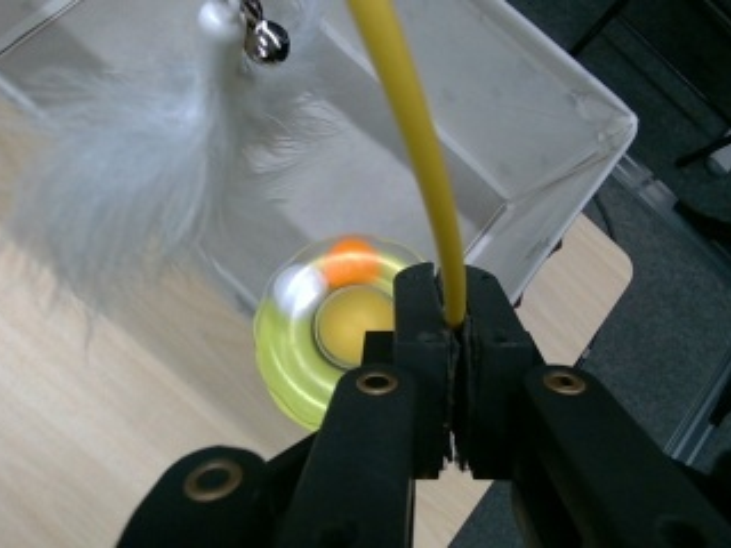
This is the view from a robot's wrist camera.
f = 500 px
Prompt: How far away from the viewer does point 727,218 sit? Use m.
Response: It's roughly 1.29 meters from the lens.

Prompt: Where along the depth axis is point 697,26, counting from the camera? Use m.
Response: 1.38 meters from the camera.

Prompt: How far from the camera would you say point 553,85 is? Use m.
Response: 0.37 meters.

Prompt: Point 19,60 or point 707,62, which one's closer?
Response: Point 19,60 is nearer.

Prompt: please estimate depth for point 624,222
Use m.
Response: 1.25 meters, roughly.

Prompt: Check whether the distance from the camera to point 33,227 exceeds 0.6 meters.
Response: No.

Prompt: How far off is point 553,85 from point 19,60? Use m.
Response: My estimate is 0.48 meters.

